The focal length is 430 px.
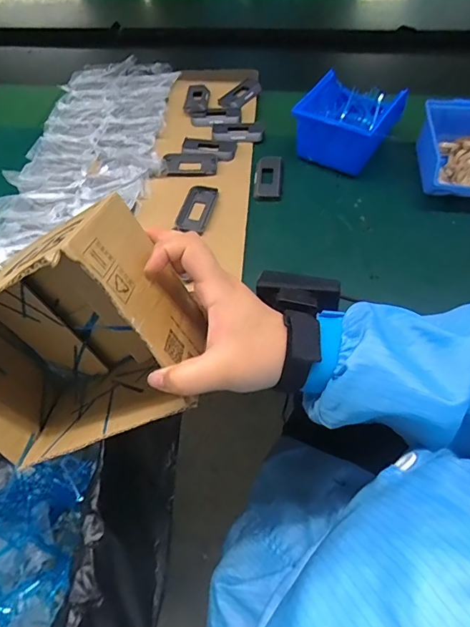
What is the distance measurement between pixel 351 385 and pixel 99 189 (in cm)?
41.1

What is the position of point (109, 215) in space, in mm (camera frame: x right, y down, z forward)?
(-90, -70, 302)

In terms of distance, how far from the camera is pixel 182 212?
52.7 cm

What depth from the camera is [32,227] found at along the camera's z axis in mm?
516

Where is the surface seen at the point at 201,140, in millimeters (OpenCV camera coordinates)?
(-48, -247, 598)

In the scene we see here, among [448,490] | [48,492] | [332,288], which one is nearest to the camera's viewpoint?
[448,490]

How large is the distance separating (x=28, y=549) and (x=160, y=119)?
2.041 feet

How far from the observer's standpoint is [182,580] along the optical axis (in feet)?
3.255

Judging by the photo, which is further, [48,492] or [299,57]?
[299,57]

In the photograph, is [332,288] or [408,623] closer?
[408,623]

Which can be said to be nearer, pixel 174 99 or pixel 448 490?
pixel 448 490

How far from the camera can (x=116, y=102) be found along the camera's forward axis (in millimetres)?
643

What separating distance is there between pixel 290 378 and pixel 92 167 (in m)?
0.425

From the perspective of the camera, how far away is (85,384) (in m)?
0.441

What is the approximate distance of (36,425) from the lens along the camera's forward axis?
1.352ft

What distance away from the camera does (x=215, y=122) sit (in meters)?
0.618

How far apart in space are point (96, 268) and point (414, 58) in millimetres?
759

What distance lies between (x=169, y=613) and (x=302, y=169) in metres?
0.944

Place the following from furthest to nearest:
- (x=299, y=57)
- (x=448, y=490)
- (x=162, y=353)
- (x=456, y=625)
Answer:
(x=299, y=57), (x=162, y=353), (x=448, y=490), (x=456, y=625)

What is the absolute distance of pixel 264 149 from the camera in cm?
58.8

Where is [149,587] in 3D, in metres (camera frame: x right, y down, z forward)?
(-0.099, 0.318, 0.519)

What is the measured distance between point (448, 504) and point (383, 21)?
926mm

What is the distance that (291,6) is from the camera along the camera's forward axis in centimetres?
98.5
